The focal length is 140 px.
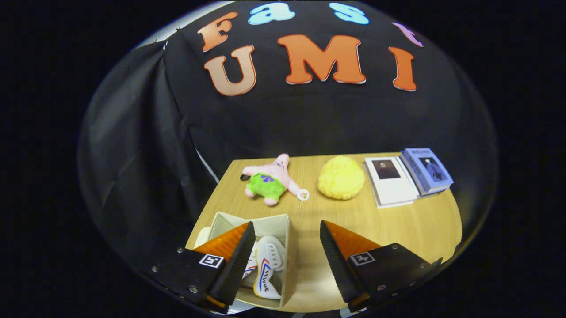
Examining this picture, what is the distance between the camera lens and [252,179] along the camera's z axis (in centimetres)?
50.8

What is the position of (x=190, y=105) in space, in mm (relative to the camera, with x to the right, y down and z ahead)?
(-622, -439, 712)

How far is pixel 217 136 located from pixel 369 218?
3.177 ft

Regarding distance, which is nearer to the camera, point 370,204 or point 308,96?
point 370,204

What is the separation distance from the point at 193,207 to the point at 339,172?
888mm

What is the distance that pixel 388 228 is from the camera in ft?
1.12

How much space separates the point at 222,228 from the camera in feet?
1.05

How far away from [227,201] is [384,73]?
3.308 ft

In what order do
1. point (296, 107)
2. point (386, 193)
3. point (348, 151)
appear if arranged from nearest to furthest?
1. point (386, 193)
2. point (296, 107)
3. point (348, 151)

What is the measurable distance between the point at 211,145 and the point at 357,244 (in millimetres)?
1037

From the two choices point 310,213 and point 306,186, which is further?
point 306,186

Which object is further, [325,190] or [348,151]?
[348,151]

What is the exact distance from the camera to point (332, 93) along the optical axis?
57.9 cm

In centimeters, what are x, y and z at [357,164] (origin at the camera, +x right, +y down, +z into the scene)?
(26.1, 0.1, 49.3)

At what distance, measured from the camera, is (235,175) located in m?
0.74

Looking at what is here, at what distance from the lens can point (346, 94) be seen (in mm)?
567

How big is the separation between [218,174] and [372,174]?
1001mm

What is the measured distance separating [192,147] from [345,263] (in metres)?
1.02

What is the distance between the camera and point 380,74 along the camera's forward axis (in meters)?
0.44

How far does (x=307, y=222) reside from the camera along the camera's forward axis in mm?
440

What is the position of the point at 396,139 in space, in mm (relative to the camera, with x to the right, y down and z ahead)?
(626, -165, 647)

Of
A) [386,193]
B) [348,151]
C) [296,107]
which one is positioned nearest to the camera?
[386,193]

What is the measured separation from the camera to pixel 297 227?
431mm
